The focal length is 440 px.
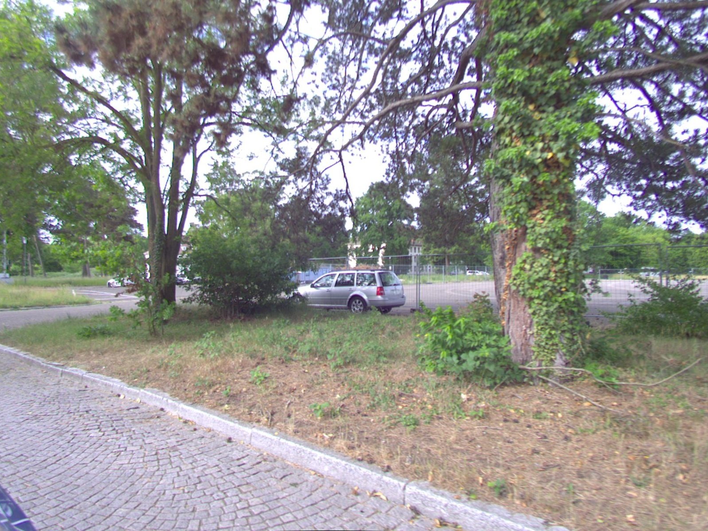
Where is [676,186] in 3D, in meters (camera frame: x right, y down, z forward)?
(7.72, -1.83, 10.95)

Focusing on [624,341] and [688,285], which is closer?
[624,341]

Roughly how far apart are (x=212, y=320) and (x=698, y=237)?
1332 cm

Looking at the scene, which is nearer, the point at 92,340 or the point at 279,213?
the point at 92,340

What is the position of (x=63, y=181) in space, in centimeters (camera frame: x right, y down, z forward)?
(-728, -205, 1074)

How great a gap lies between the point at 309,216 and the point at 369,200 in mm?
3129

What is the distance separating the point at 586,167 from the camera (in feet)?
14.6

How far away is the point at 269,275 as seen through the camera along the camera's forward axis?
1121 centimetres

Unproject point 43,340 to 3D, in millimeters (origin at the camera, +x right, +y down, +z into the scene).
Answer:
(-6080, 1436, 8376)

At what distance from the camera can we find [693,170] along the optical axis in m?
10.5

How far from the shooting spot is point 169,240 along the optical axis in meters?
11.8

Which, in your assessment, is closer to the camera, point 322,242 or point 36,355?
point 36,355

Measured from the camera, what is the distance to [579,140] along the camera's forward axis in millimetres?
4015

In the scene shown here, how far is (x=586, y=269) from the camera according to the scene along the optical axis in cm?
431

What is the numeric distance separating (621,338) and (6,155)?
452 inches

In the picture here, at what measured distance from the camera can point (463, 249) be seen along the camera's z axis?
14.1 metres

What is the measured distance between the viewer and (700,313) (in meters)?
8.68

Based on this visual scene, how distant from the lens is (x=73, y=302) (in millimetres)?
21030

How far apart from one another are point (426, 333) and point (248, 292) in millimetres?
6671

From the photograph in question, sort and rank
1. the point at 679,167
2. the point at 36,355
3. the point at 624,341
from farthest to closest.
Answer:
the point at 679,167, the point at 36,355, the point at 624,341

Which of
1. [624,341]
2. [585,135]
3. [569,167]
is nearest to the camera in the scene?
[585,135]

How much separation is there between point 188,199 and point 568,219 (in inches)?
428

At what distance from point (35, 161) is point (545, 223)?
390 inches
